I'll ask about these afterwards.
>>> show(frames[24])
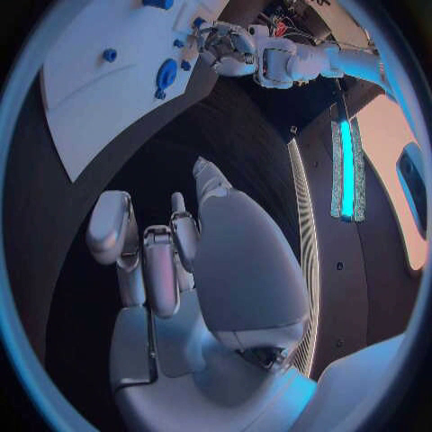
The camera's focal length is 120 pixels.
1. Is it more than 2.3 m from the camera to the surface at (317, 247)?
no
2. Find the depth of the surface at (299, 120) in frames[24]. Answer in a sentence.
The camera depth at the surface at (299, 120) in frames[24] is 2.10 m.
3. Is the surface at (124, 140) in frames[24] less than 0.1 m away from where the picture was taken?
no
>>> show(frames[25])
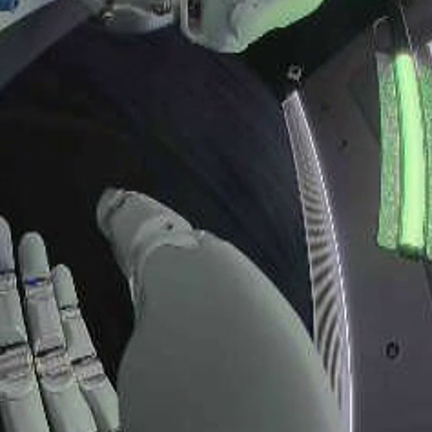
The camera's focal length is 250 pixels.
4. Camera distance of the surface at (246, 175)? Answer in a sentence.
The distance between the lens and the surface at (246, 175) is 1.52 m.
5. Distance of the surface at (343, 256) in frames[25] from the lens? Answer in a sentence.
Along the camera's viewing axis, the surface at (343, 256) in frames[25] is 1.69 m out.
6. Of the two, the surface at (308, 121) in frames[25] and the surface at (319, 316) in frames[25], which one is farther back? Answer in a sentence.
Of the surface at (308, 121) in frames[25] and the surface at (319, 316) in frames[25], the camera is farther from the surface at (308, 121) in frames[25].
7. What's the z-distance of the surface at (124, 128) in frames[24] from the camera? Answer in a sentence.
The surface at (124, 128) in frames[24] appears at a camera distance of 0.19 m.
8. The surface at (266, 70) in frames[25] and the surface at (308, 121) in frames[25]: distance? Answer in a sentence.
The segment joining the surface at (266, 70) in frames[25] and the surface at (308, 121) in frames[25] has a length of 0.75 m.
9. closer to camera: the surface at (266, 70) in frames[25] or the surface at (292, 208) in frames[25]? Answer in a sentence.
For the surface at (266, 70) in frames[25] versus the surface at (292, 208) in frames[25], closer to the camera is the surface at (292, 208) in frames[25].
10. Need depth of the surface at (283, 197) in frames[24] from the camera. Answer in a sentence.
Relative to the camera, the surface at (283, 197) in frames[24] sits at a depth of 1.42 m.
